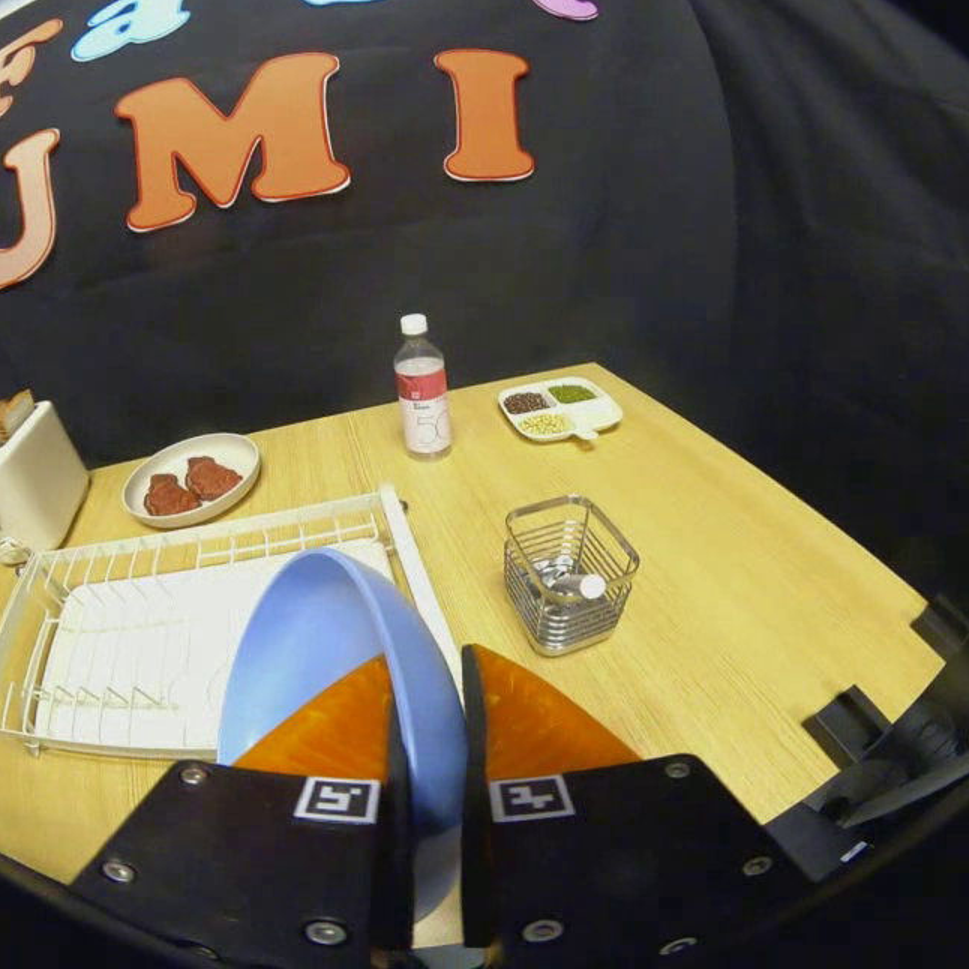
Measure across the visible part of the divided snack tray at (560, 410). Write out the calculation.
True size ≈ 16.2 cm
Edge pixels: (503, 413), (619, 405)
Apparent size = sqrt((619 - 503)^2 + (413 - 405)^2) = 116 px
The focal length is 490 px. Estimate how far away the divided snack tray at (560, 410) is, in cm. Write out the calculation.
Distance = focal length * true size / apparent size = 490 * 16.2 / 116 = 68.4 cm
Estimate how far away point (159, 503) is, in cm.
53.3
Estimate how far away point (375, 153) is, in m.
0.60
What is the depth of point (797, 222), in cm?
58.5
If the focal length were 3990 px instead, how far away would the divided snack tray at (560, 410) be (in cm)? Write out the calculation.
Distance = focal length * true size / apparent size = 3990 * 16.2 / 116 = 557.2 cm
